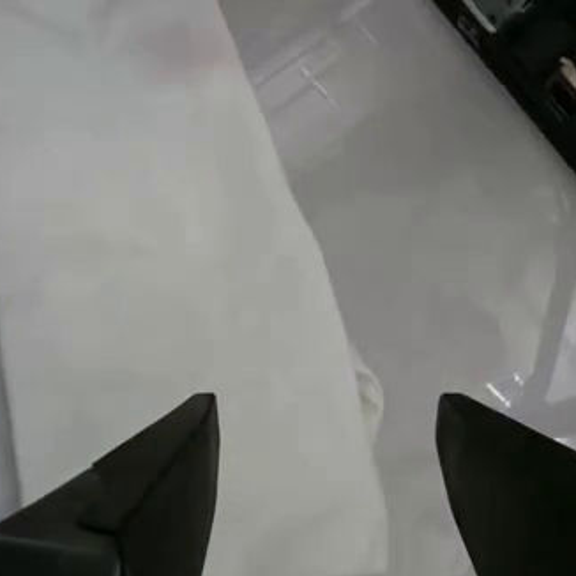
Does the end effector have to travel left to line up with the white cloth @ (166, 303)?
Yes
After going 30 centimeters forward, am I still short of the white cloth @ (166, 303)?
No
